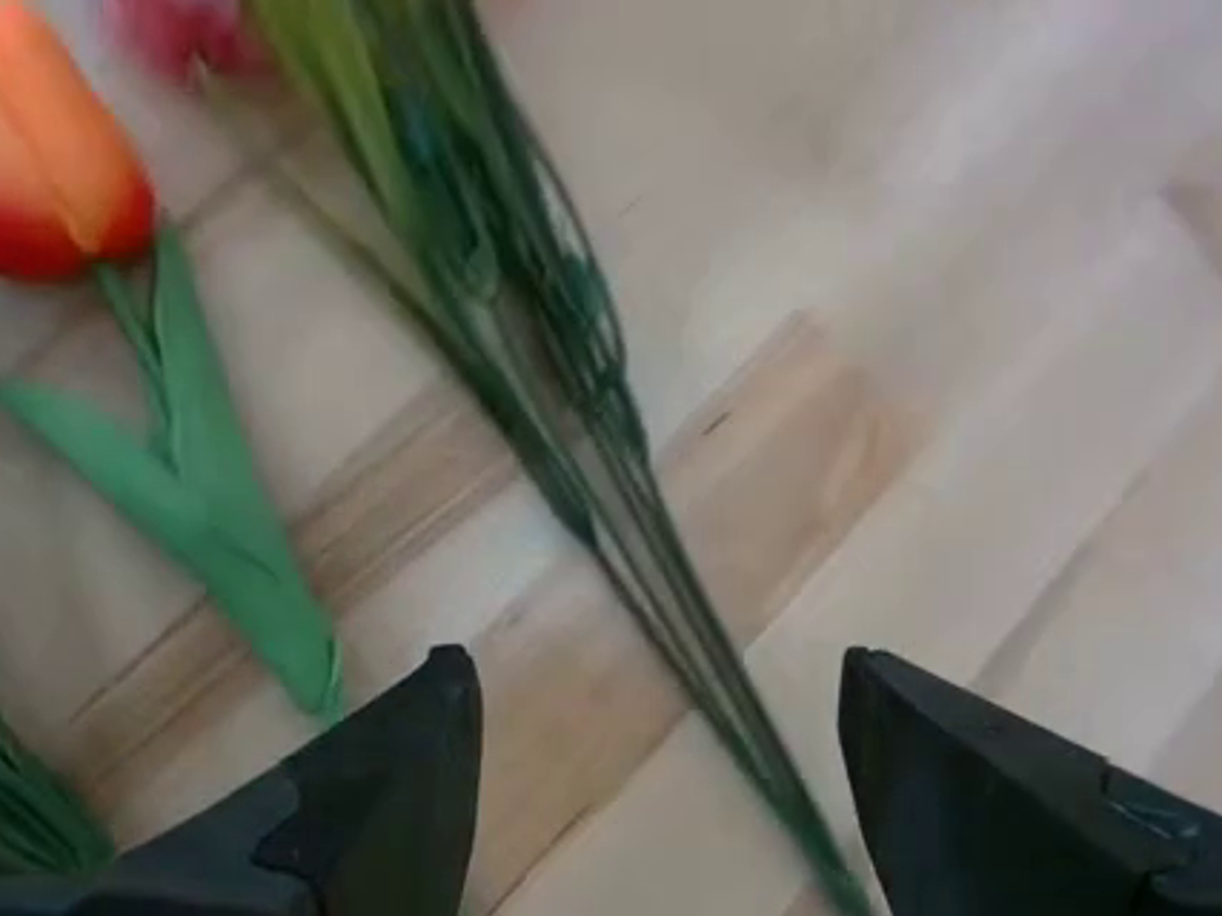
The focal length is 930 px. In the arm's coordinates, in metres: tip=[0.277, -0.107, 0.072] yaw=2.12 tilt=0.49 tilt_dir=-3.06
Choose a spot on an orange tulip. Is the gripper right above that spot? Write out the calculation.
Orange tulip: at (35, 184)
Going straight down, the gripper lands at: (537, 650)
Offset right in the picture ≈ -0.090 m
Offset up in the picture ≈ 0.081 m
Picture right, in the arm's axes = (cos(yaw), sin(yaw)) = (cos(2.12), sin(2.12)) = (-0.522, 0.853)
Picture up, in the arm's axes = (-sin(yaw), cos(yaw)) = (-0.853, -0.522)
Move = offset right * picture right + offset up * picture up = -0.090 * (-0.522, 0.853) + 0.081 * (-0.853, -0.522) = (-0.022, -0.119) m
New position = tip + move = (0.277, -0.107) + (-0.022, -0.119) = (0.255, -0.226) m
Distance to move = sqrt((-0.022)^2 + (-0.119)^2) = 0.121 m
Lined up (within 0.02 m)? 0.121 >= 0.02, so no
